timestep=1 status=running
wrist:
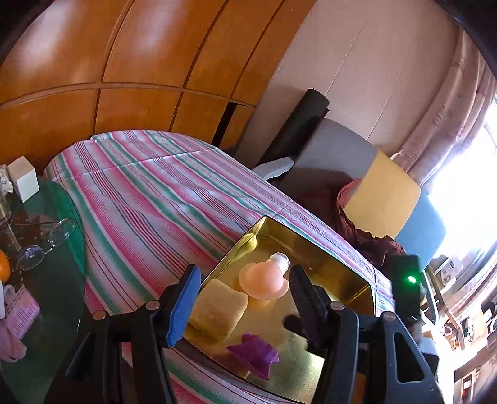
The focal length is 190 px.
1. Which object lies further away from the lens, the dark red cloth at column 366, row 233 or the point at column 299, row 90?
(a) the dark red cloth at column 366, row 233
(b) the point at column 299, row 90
b
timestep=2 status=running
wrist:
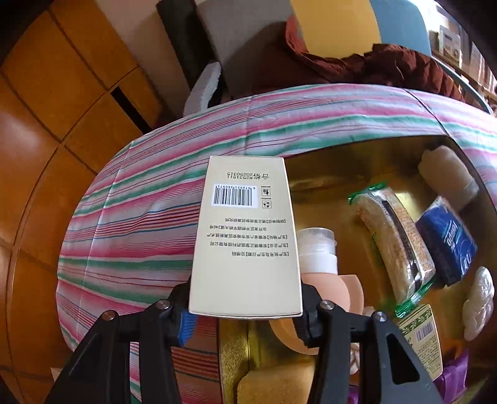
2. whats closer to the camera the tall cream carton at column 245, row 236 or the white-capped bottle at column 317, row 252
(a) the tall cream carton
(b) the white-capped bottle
a
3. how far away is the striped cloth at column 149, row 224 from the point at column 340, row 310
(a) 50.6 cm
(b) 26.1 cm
b
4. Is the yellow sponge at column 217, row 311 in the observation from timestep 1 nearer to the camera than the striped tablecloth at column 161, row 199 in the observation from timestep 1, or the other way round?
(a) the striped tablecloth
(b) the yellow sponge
b
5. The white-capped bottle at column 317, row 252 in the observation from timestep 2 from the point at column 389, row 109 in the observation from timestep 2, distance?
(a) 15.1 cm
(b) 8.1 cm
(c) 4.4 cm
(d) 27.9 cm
d
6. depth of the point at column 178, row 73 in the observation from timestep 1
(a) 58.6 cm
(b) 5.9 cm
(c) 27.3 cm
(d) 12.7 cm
a
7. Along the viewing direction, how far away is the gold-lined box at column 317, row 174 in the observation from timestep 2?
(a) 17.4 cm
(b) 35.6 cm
a
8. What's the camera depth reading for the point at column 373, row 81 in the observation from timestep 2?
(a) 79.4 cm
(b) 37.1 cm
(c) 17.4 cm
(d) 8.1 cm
b
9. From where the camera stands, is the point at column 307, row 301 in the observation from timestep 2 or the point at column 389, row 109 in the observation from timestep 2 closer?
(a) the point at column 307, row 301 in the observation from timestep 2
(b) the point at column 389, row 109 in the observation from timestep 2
a
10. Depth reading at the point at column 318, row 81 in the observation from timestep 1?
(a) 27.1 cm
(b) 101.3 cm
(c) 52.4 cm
b
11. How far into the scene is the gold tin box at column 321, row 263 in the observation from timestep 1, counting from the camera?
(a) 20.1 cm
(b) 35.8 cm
b
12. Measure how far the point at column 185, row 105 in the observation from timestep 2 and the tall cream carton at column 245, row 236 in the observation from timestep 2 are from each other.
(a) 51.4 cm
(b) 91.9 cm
a
